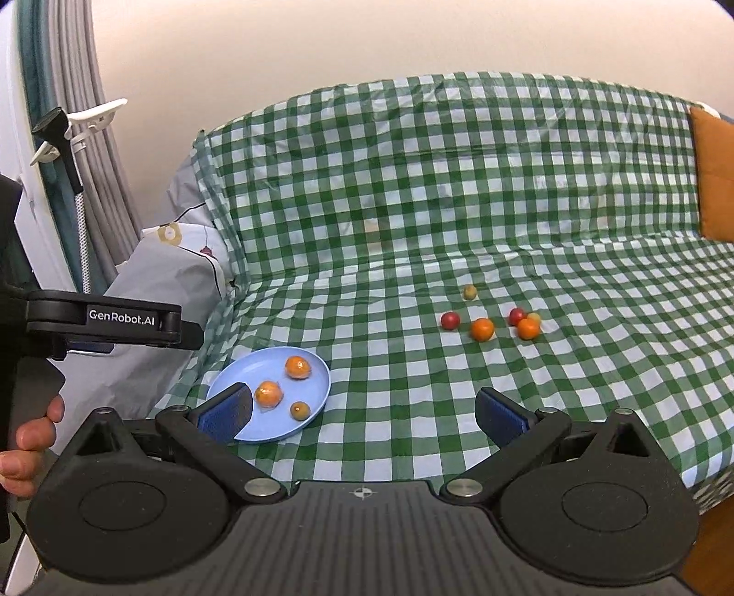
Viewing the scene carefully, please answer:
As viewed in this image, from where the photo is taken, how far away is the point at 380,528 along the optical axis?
46mm

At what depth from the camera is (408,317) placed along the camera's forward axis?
623mm

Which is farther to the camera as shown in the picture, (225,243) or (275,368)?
(225,243)

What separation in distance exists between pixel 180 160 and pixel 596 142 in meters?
1.22

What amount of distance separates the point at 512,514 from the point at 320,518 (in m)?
0.03

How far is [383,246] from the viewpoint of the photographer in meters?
0.79

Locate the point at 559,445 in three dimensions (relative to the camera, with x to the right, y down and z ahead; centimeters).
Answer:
(5.0, 3.6, 7.3)

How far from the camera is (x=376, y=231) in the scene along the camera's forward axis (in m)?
0.78

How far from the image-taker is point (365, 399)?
48.1 cm

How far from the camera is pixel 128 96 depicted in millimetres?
778

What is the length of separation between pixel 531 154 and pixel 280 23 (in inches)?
30.11

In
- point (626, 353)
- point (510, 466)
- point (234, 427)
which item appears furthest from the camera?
point (626, 353)

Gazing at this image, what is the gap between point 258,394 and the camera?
47.4 cm

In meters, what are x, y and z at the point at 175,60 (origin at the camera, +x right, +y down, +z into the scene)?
(-0.591, -0.765, 0.727)

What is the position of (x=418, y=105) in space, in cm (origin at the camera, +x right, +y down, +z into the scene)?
(12.1, -46.3, 68.4)

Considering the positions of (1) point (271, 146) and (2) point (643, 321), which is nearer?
(2) point (643, 321)

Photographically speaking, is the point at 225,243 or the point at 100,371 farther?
the point at 225,243

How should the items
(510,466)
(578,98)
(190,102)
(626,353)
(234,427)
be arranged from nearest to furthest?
(510,466)
(234,427)
(626,353)
(578,98)
(190,102)

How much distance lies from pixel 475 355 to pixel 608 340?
23.8 centimetres

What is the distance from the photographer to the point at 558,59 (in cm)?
67.2

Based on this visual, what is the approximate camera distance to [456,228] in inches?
30.48

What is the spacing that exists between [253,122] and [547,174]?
730 millimetres

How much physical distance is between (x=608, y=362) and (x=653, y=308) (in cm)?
21.7
